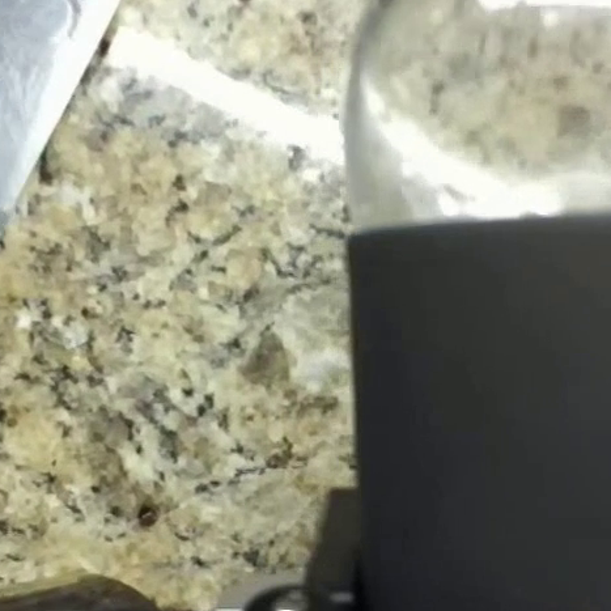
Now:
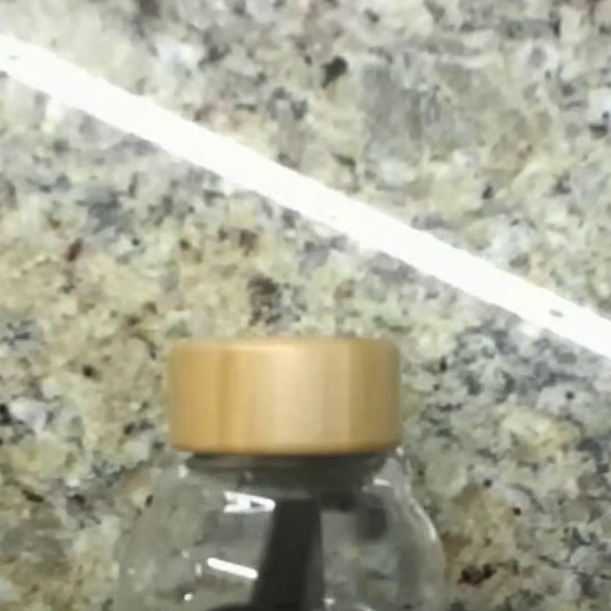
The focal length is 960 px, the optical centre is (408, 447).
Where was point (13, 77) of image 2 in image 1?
out of view
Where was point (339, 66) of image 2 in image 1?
out of view
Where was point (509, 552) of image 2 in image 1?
out of view
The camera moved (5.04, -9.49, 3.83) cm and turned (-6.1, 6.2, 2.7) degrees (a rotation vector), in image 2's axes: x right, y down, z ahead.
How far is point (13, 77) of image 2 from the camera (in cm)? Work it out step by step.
Same point in image 1: out of view, so can't triangulate
Depth by eye ≈ 24.7 cm
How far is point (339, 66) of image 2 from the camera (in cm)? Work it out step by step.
Same point in image 1: out of view, so can't triangulate
Depth by eye ≈ 24.7 cm
